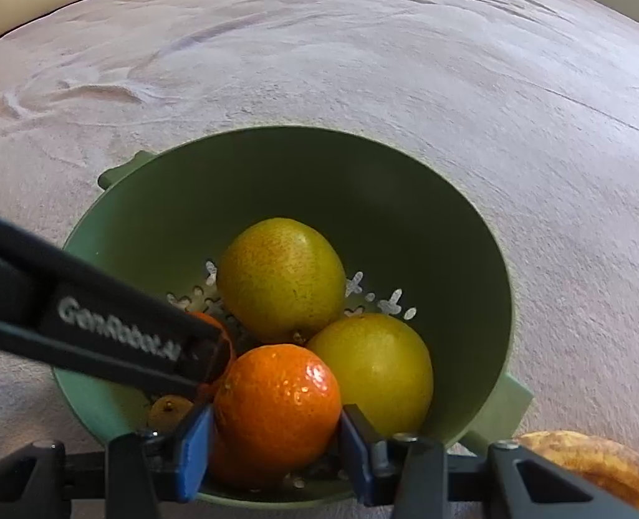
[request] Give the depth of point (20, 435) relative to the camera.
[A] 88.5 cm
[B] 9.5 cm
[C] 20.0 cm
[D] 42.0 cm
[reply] C
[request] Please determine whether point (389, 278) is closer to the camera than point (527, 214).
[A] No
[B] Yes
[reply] B
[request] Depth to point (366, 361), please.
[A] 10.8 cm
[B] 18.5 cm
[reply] B
